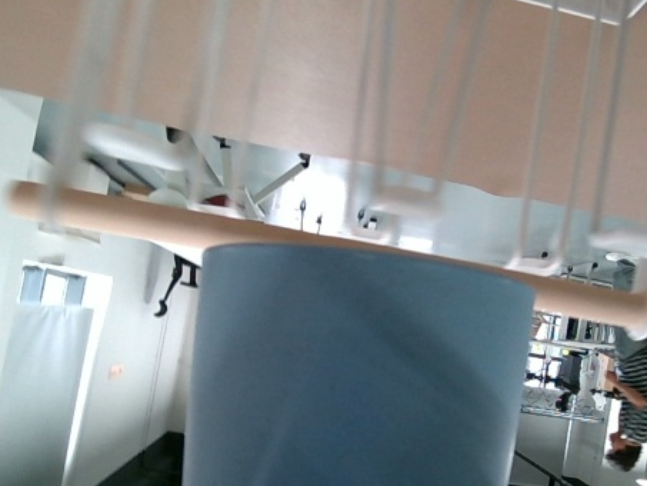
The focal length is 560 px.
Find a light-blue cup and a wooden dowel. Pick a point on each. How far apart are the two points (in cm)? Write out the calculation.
Light-blue cup: at (352, 429), depth ≈ 9.2 cm
Wooden dowel: at (82, 209), depth ≈ 19.3 cm
Gap across the image ≈ 11.4 cm
Depth gap = 19.3 − 9.2 = 10.1 cm
Straight-line distance = √(gap across the image² + depth gap²) = √(11.4² + 10.1²) = 15.2 cm
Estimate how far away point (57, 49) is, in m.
0.465
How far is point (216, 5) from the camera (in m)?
0.350
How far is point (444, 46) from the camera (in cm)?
34.9
